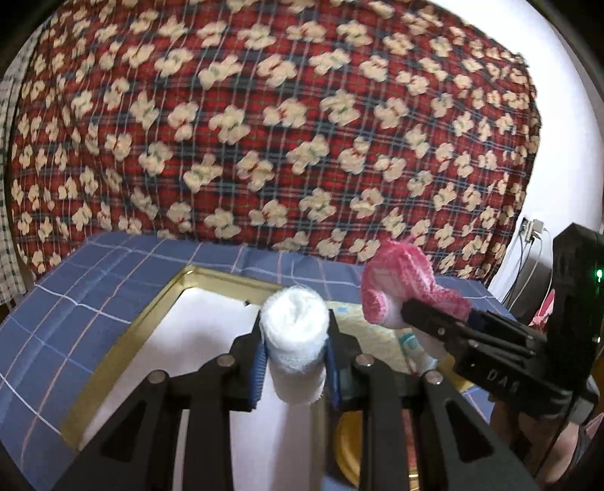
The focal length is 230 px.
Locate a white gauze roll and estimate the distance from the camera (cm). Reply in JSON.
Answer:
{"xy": [295, 332], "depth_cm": 9.0}

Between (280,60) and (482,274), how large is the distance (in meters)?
0.864

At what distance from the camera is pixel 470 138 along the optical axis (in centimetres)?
41.8

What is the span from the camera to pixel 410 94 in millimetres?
348

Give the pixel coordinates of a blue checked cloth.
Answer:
[94,272]

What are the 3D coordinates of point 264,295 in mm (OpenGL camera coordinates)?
(-43, -53, -322)

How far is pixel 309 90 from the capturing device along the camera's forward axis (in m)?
0.341

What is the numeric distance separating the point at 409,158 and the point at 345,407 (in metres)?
0.518

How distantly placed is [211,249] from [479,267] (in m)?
0.838

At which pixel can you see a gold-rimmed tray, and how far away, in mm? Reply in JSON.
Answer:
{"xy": [125, 340], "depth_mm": 171}

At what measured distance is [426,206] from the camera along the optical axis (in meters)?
0.505

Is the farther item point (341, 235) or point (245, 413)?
point (341, 235)

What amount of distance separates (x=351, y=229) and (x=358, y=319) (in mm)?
280

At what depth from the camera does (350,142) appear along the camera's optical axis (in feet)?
1.314

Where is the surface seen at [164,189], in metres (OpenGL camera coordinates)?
(-0.267, 0.141, -0.402)

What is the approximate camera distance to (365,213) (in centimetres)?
49.0

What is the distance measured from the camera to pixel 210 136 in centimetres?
36.1

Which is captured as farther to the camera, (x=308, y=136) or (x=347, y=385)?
(x=308, y=136)

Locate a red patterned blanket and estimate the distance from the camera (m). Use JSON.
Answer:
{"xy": [264, 113], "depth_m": 0.356}

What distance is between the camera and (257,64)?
310 millimetres

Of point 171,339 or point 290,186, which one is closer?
point 171,339
